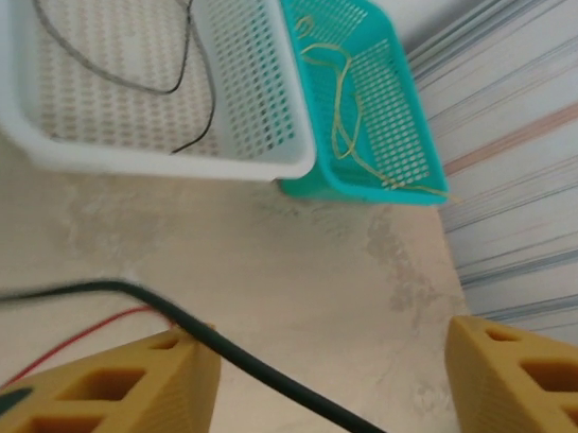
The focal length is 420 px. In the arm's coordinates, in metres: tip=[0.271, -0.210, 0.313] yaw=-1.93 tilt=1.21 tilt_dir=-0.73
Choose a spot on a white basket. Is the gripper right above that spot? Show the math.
White basket: at (76, 120)
Going straight down, the gripper lands at: (12, 420)
Error right in the image ~ -0.043 m, ignoring height (the point only appears right of the landing spot because of the viewpoint)
Error up in the image ~ 0.228 m
Image right, in the arm's axes = (cos(yaw), sin(yaw)) = (cos(-1.93), sin(-1.93)) = (-0.352, -0.936)
Image up, in the arm's axes = (-sin(yaw), cos(yaw)) = (0.936, -0.352)
Move = error right * image right + error up * image up = -0.043 * (-0.352, -0.936) + 0.228 * (0.936, -0.352) = (0.229, -0.040) m
Target = tip + move = (0.271, -0.210) + (0.229, -0.040) = (0.500, -0.250) m
Distance to move = sqrt(0.229**2 + (-0.040)**2) = 0.232 m
Lined up (within 0.02 m)? 0.232 >= 0.02, so no
